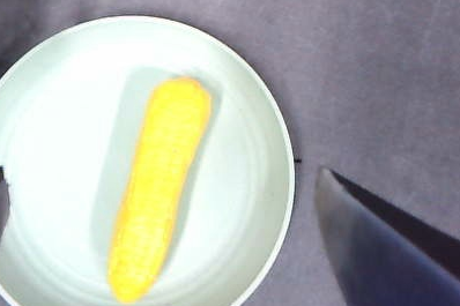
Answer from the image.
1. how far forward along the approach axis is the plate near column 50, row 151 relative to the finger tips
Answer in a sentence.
Looking down the gripper's axis, the fingertips are behind the plate by 18.7 centimetres.
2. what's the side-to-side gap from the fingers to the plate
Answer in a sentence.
The lateral shift required before the jaws line up with the plate is 7.3 centimetres to the left.
